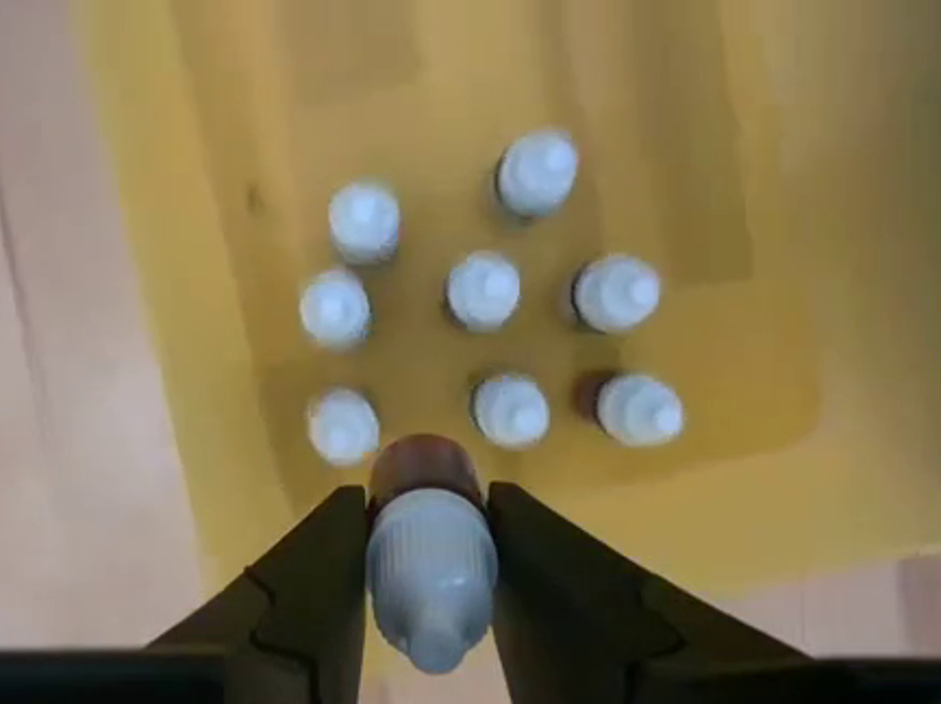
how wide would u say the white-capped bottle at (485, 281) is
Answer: 19 mm.
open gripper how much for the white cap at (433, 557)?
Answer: 15 mm.
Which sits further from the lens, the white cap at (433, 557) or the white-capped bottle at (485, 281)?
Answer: The white-capped bottle.
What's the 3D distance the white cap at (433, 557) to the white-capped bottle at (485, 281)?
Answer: 100 mm.
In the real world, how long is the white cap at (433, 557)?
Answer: 22 mm.
